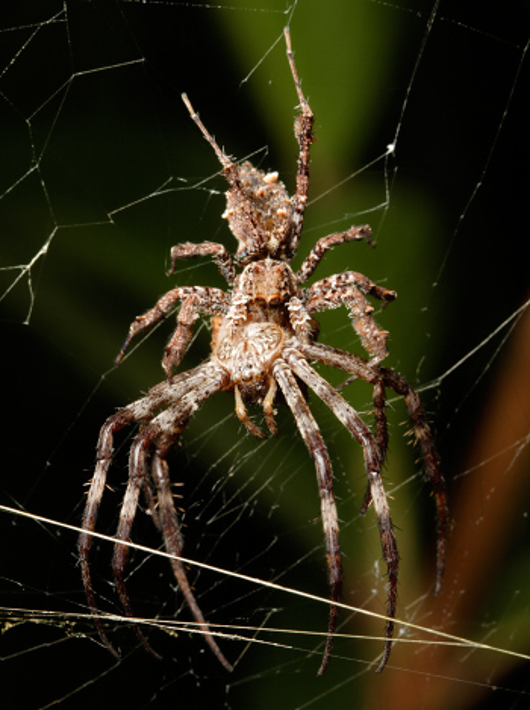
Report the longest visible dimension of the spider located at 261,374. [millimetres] 44 mm.
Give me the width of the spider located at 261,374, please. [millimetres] 21 mm.
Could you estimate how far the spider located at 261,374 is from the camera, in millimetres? 71 mm.
